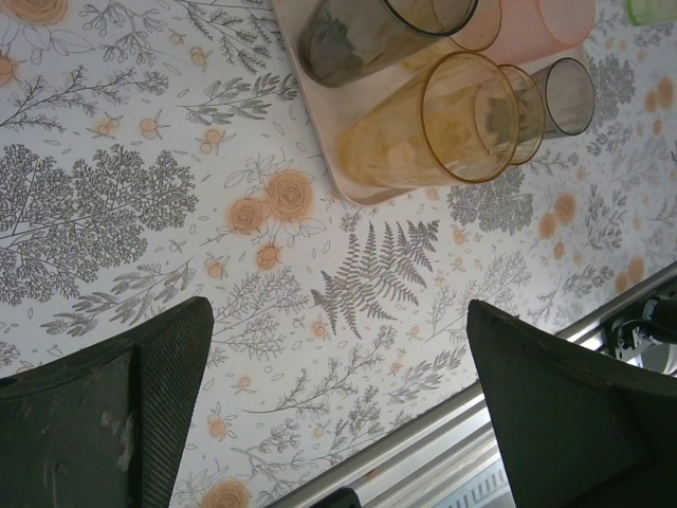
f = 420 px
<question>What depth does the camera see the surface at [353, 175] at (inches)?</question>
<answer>Its depth is about 14.4 inches.</answer>
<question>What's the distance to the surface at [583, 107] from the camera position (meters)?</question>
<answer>It's roughly 0.402 meters from the lens.</answer>
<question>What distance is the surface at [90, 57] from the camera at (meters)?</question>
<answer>Its depth is about 0.291 meters.</answer>
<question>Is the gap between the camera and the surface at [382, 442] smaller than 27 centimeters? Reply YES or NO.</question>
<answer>NO</answer>
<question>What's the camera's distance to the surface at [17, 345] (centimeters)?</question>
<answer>About 28.0 centimeters.</answer>
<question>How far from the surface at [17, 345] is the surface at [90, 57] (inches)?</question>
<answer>They're about 8.1 inches apart.</answer>
